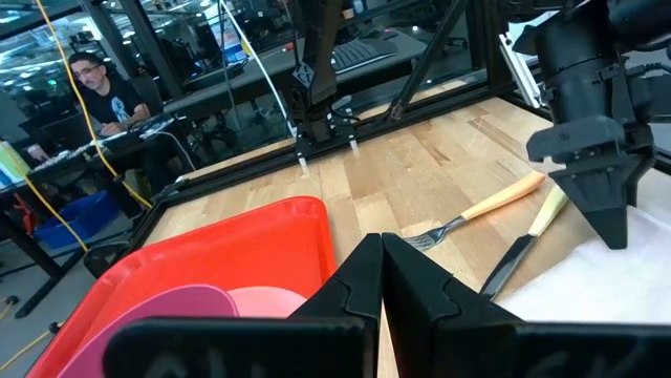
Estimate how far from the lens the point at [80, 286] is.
88.7 inches
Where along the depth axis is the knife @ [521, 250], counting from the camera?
12.7 inches
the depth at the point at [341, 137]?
26.4 inches
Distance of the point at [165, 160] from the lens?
94.0 inches
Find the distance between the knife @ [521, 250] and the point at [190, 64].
41.0 inches
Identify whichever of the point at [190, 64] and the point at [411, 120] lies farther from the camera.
the point at [190, 64]
